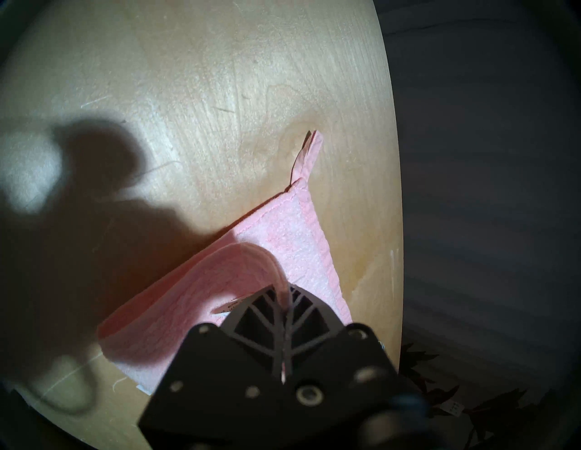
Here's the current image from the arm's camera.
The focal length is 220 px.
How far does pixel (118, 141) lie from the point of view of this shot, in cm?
roughly 10.0 centimetres

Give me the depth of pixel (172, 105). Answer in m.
roughly 0.112 metres

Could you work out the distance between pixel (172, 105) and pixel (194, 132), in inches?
roughly 0.7 inches

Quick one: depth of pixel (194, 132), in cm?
roughly 12.4 centimetres

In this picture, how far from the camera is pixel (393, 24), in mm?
roughly 579 millimetres

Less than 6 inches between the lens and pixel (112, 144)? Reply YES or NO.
YES

